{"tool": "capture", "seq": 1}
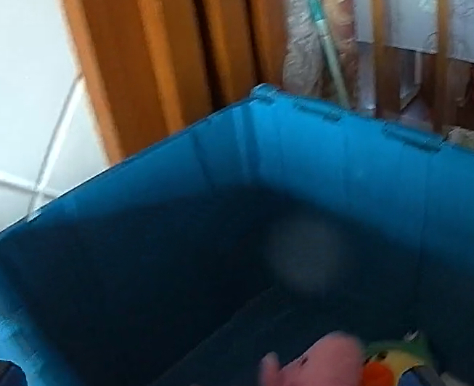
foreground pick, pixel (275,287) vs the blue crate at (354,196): the blue crate at (354,196)
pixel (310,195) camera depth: 0.554 meters
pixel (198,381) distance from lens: 0.527 meters
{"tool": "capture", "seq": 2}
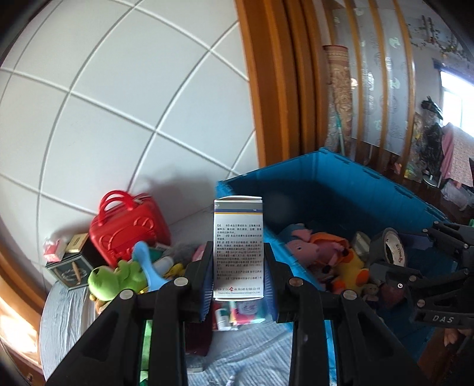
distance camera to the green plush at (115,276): 0.394 meters
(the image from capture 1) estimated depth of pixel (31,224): 0.396 meters
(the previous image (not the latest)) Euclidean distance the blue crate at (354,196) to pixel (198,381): 0.297 meters
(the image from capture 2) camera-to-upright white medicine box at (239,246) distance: 0.107 meters
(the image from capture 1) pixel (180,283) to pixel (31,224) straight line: 0.211 meters
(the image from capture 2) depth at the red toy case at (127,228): 0.540 meters
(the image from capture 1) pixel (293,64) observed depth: 0.989 meters
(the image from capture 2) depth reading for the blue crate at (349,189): 0.477 meters
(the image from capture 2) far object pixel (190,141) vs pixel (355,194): pixel (190,141)
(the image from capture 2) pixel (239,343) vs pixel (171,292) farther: pixel (239,343)
